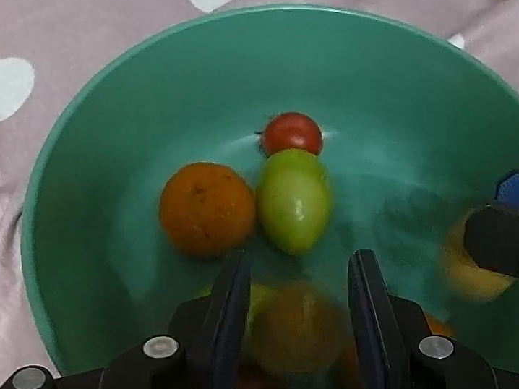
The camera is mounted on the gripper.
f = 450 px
- With the gripper at the image centre, which of its sides is more likely to bump the green bowl @ (x=421, y=128), right or left?
- right
- Dragging the mouse pointer from the round brownish-orange fruit @ (x=207, y=203) to the small dark red tomato @ (x=288, y=131) in this image, which way would it move, right or left?
- right
- Would a gripper moving from the round brownish-orange fruit @ (x=207, y=203) to the small dark red tomato @ (x=288, y=131) need to go leftward in the frame?
- no
